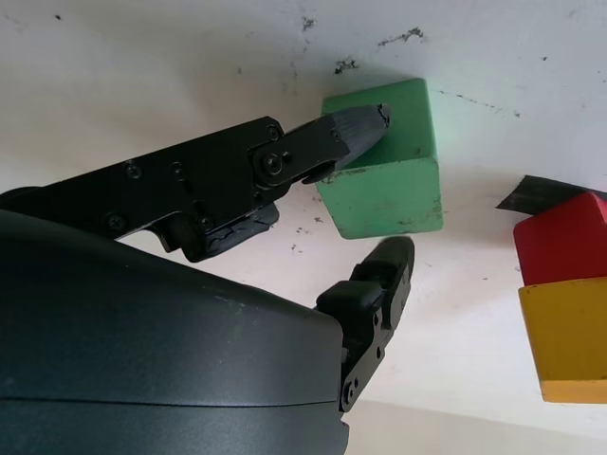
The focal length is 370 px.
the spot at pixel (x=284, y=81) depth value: 6.8 in
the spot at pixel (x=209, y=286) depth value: 2.6 in
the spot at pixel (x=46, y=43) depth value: 6.9 in
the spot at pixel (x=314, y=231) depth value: 10.4 in
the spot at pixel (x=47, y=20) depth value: 6.5 in
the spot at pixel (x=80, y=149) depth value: 9.0 in
